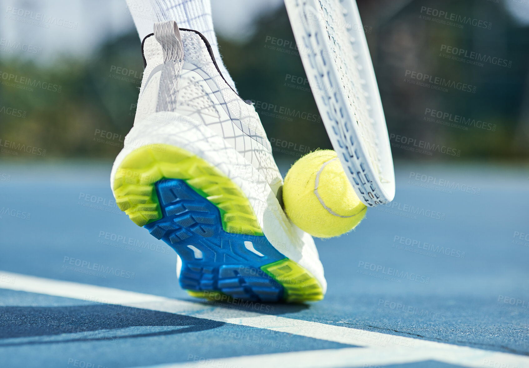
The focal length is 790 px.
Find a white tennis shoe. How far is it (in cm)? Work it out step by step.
Location: (210, 179)
Edge pixels: (144, 40), (267, 300)
Size in the image = sqrt((267 - 144)^2 + (300 - 40)^2) = 288 px
Real size ≈ 21.9 cm
Distance = focal length * real size / size in the image = 790 * 21.9 / 288 = 60.1 cm
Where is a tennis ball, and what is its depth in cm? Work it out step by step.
Location: (321, 196)
Edge pixels: (301, 158), (341, 234)
Size in the image = sqrt((341 - 301)^2 + (234 - 158)^2) = 86 px
Real size ≈ 7.0 cm
Distance = focal length * real size / size in the image = 790 * 7.0 / 86 = 64.3 cm
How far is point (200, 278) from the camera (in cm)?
67.1
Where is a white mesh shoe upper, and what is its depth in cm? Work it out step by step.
Location: (206, 103)
Edge pixels: (142, 46), (281, 177)
Size in the image = sqrt((281 - 142)^2 + (177 - 46)^2) = 191 px
Real size ≈ 15.0 cm
Distance = focal length * real size / size in the image = 790 * 15.0 / 191 = 62.0 cm
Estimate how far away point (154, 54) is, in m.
0.629
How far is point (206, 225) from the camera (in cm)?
59.2
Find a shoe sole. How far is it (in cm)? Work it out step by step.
Location: (208, 228)
Edge pixels: (125, 157), (305, 301)
Size in the image = sqrt((305 - 125)^2 + (301 - 157)^2) = 231 px
Real size ≈ 17.2 cm
Distance = focal length * real size / size in the image = 790 * 17.2 / 231 = 58.8 cm
